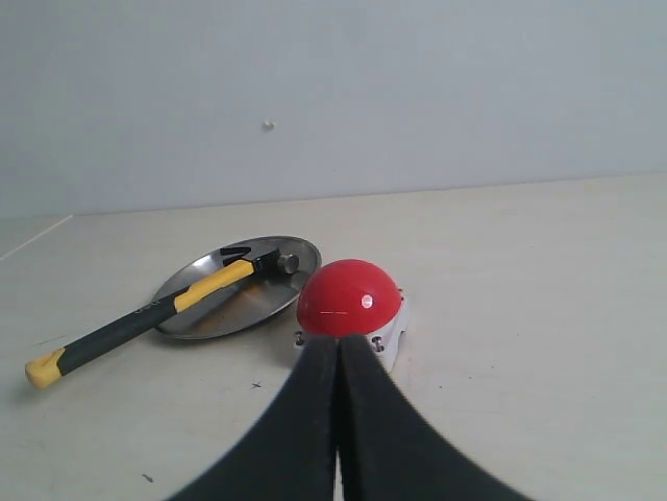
depth to pixel column 137, row 189 ... 942 mm.
pixel column 350, row 437 or pixel column 611, row 395 in front ... Pixel column 350, row 437.
pixel column 126, row 239 depth beyond pixel column 477, row 154 ... 171 mm.
pixel column 299, row 443 depth estimate ... 74 mm.
depth at pixel column 576, row 57 ... 576 mm.
